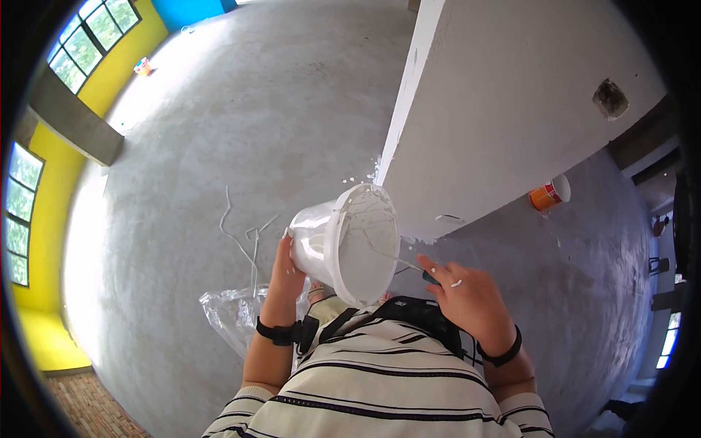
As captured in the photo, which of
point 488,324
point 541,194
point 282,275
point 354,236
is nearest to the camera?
point 488,324

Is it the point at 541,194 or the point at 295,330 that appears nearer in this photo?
the point at 295,330

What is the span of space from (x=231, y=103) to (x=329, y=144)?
107.3cm

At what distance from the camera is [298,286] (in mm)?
376

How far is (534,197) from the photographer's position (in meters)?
1.413

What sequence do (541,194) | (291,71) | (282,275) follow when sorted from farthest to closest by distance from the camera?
(291,71), (541,194), (282,275)

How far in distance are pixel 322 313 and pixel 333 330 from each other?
17.3cm

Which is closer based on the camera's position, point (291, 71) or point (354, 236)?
point (354, 236)

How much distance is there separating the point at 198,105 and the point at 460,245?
266.3 cm

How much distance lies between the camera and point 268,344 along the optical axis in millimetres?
326

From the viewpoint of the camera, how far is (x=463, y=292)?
252 millimetres

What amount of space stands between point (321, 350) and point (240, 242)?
127.7 cm

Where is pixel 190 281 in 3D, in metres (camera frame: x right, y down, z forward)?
(-1.193, 0.435, 1.341)

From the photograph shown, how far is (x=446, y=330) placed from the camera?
0.376 meters

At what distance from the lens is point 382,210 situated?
0.378m

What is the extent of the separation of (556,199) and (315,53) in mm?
2651

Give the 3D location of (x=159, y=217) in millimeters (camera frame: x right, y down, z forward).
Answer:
(-1649, -50, 1435)

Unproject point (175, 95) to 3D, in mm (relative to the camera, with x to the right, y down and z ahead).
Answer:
(-1994, -1470, 1672)

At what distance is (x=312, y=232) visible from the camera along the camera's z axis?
31.0cm

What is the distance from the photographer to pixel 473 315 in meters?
0.238

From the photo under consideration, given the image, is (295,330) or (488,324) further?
(295,330)

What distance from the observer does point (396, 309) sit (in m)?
0.398

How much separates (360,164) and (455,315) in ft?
4.886
